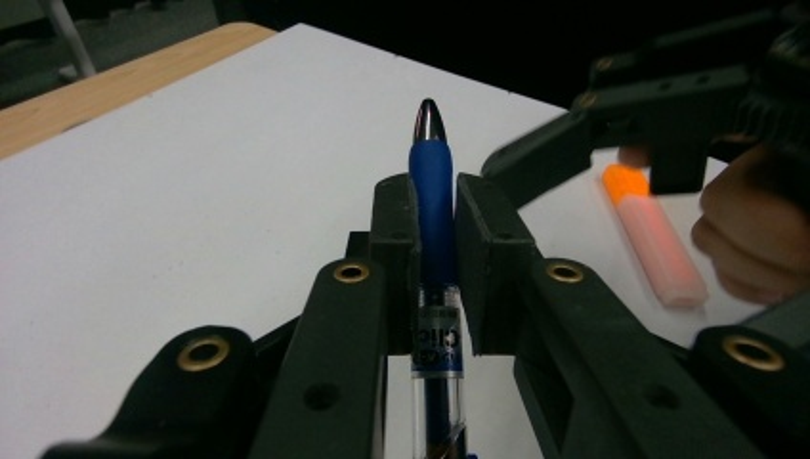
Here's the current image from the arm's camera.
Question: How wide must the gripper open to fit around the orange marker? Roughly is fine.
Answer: Best guess: 27 millimetres.

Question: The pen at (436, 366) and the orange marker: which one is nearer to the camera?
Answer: The pen.

